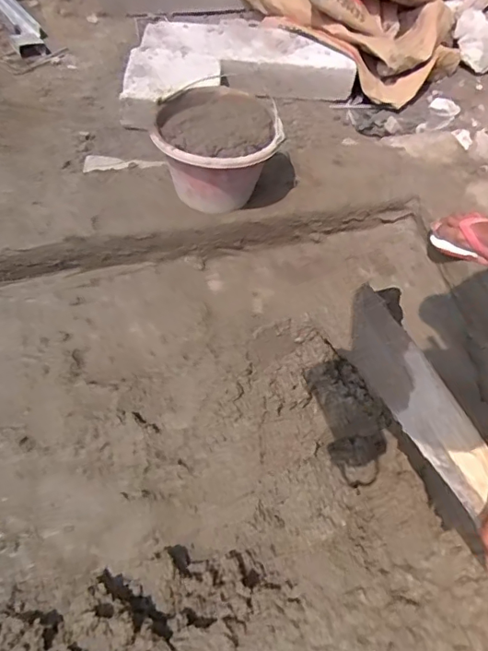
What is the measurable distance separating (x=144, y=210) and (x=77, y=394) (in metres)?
0.39

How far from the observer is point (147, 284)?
103.9cm

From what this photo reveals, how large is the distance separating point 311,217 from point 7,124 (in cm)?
81.1

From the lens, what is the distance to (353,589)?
2.058 feet

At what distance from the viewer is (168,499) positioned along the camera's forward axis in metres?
0.80

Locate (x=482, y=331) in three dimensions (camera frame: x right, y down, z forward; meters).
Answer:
(0.425, 0.011, 0.914)

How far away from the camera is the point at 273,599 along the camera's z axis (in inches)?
25.29

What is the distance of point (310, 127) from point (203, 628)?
3.782 feet

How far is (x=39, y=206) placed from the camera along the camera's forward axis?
3.293ft

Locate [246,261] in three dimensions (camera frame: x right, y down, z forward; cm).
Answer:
(0.5, -13.8, 110.3)

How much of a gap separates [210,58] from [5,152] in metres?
0.57

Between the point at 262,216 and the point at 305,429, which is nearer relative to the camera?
the point at 305,429

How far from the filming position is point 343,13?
136.3cm

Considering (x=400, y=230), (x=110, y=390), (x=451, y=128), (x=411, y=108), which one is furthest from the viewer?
(x=411, y=108)

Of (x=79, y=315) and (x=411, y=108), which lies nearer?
(x=79, y=315)

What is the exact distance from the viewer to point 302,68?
136.0cm

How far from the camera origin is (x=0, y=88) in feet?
4.52

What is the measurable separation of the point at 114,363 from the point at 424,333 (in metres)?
0.60

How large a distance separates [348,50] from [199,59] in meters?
0.40

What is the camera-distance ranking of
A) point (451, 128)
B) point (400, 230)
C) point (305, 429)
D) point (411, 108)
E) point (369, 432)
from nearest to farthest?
point (305, 429), point (369, 432), point (400, 230), point (451, 128), point (411, 108)

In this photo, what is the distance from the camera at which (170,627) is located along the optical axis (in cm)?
65.9

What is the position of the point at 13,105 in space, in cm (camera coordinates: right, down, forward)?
(-60.3, -57.4, 133.9)

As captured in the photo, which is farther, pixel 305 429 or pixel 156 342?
pixel 156 342
